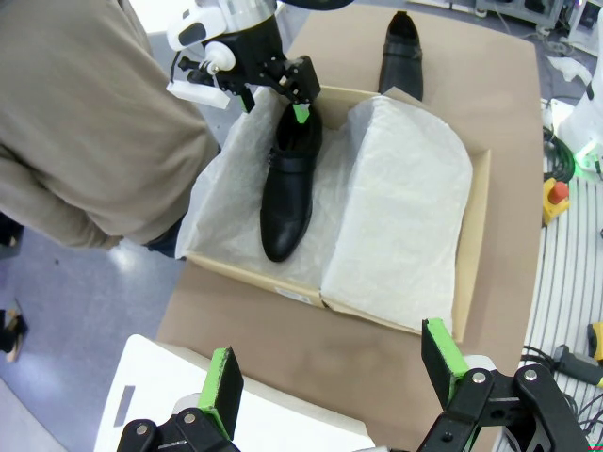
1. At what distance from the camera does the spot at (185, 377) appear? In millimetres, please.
Roughly 487 mm.
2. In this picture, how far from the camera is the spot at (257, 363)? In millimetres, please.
About 513 mm.
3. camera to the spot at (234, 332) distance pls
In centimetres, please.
53.7 cm.
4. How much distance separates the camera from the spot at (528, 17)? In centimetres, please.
That's 162.3 cm.
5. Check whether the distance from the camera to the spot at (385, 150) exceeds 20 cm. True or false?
True
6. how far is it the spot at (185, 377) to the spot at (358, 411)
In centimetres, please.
It comes to 27.4 cm.
